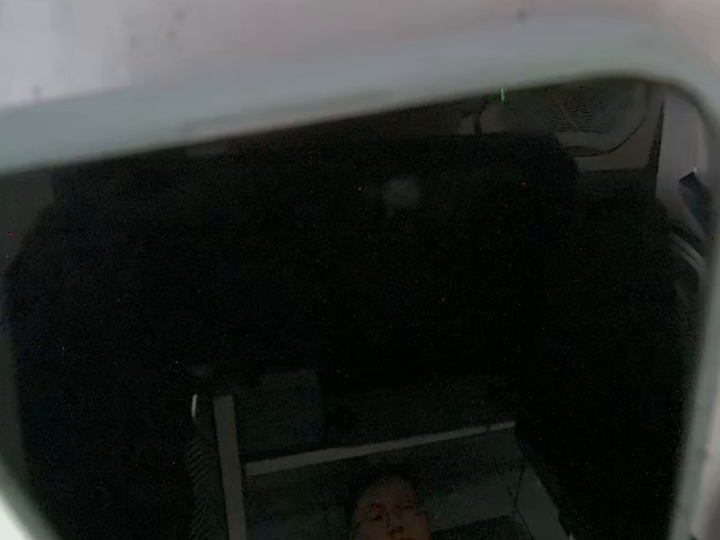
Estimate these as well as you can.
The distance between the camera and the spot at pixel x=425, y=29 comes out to 54 mm.
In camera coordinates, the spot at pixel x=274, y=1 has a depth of 55 mm.
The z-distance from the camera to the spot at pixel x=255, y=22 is 57 mm.
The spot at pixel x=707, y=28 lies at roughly 49 mm from the camera.
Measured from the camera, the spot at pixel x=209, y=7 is 56 mm away.
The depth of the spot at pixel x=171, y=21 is 58 mm.
